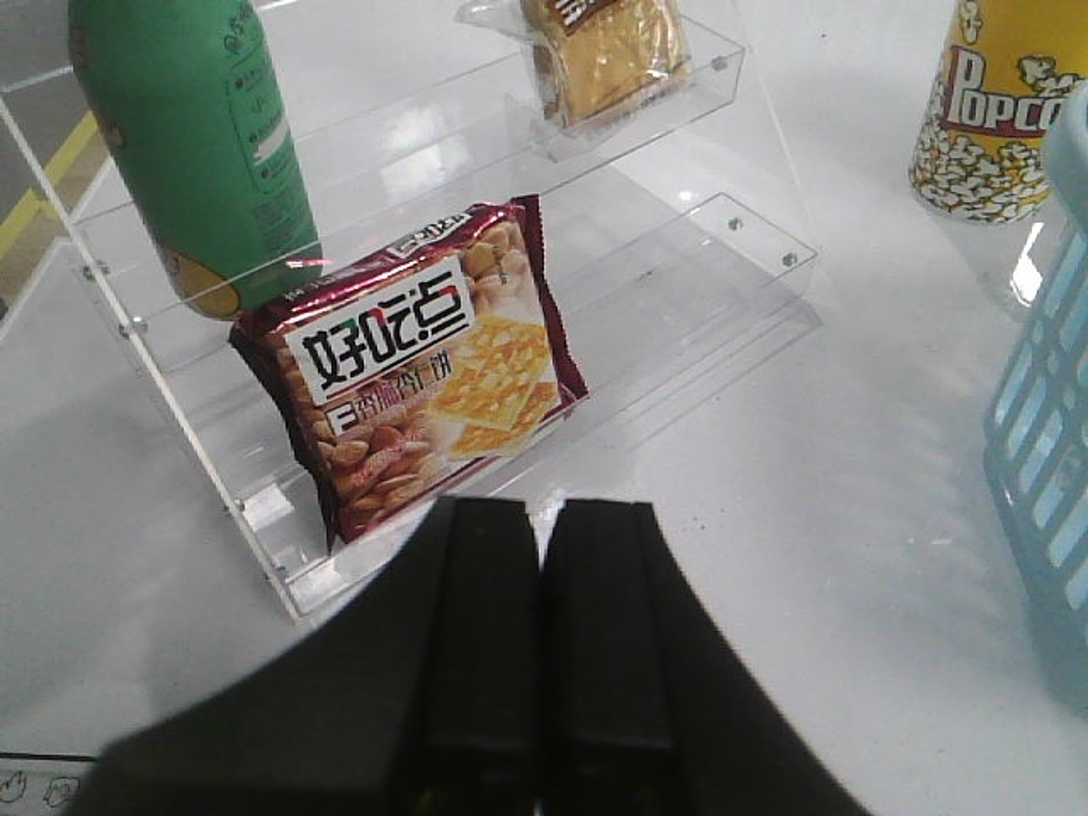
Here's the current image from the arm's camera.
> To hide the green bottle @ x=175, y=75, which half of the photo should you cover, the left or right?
Left
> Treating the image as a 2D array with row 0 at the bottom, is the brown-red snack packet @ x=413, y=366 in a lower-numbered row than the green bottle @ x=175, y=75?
Yes
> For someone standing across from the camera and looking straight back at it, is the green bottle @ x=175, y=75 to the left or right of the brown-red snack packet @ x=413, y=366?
Right
